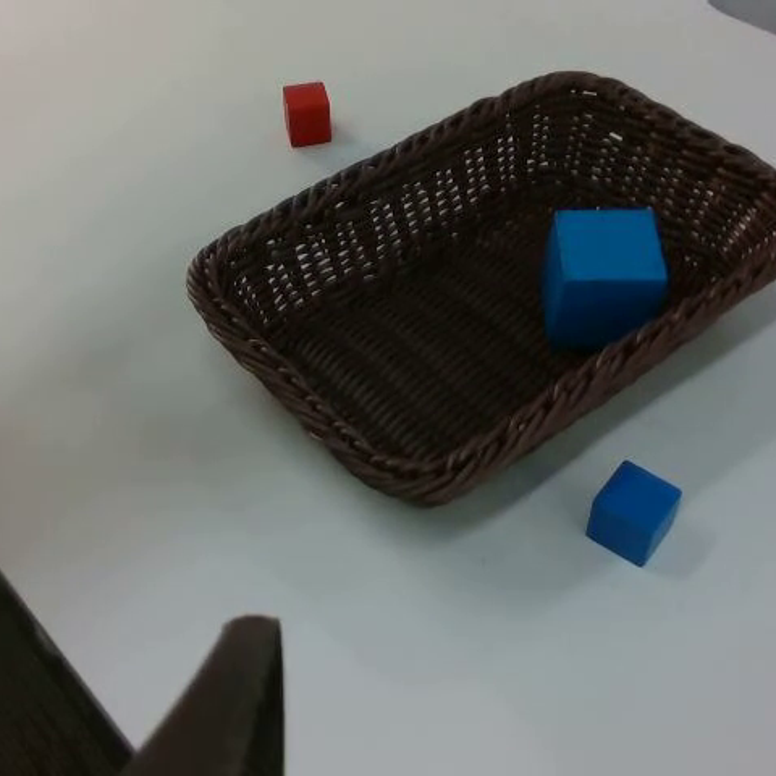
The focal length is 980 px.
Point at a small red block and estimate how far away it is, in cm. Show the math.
Position in the image: (307, 112)
Edges: (284, 117), (331, 111)
Apparent size = √((331 − 284)² + (117 − 111)²) = 47 px
True size ≈ 3.1 cm
Depth = focal length × true size / apparent size = 980 × 3.1 / 47 = 64.6 cm
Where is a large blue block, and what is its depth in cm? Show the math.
Position in the image: (602, 272)
Edges: (543, 282), (667, 278)
Apparent size = √((667 − 543)² + (282 − 278)²) = 124 px
True size ≈ 6.4 cm
Depth = focal length × true size / apparent size = 980 × 6.4 / 124 = 50.6 cm
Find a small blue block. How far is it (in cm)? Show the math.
Position in the image: (631, 513)
Edges: (611, 550), (653, 475)
Apparent size = √((653 − 611)² + (550 − 475)²) = 86 px
True size ≈ 3.9 cm
Depth = focal length × true size / apparent size = 980 × 3.9 / 86 = 44.4 cm
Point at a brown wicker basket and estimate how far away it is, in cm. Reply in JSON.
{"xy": [291, 396], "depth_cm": 43.8}
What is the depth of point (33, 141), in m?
0.700
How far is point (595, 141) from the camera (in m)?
0.593
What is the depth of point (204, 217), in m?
0.634
